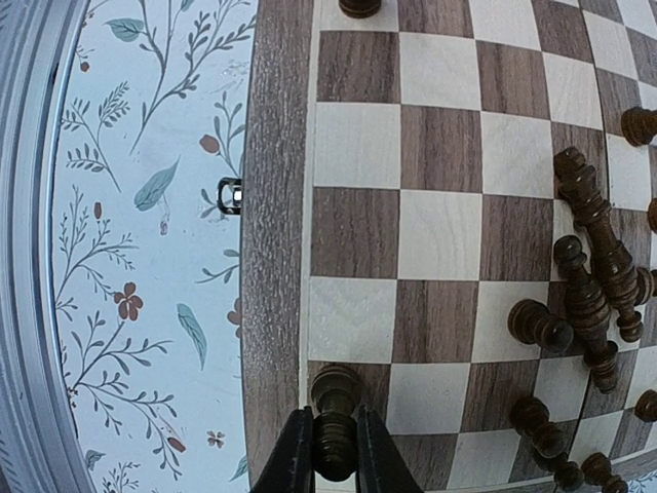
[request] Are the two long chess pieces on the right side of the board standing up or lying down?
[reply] Lying down
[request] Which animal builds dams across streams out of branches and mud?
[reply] The beaver
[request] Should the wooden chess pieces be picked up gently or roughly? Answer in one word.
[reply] Gently
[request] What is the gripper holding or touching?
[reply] A dark brown chess piece
[request] nearer the camera? the gripped chessman at 337,395 or the surface at 94,79
Reply in plain English.
[reply] Out of the gripped chessman at 337,395 and the surface at 94,79, closest to the camera is the gripped chessman at 337,395.
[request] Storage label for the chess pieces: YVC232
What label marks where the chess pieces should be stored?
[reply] The chess pieces should be stored at the label YVC232.
